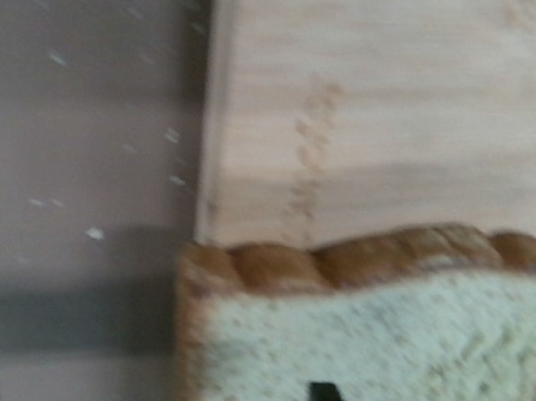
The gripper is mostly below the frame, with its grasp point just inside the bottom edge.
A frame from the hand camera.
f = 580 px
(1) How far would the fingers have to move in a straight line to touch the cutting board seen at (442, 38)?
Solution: 0.125 metres
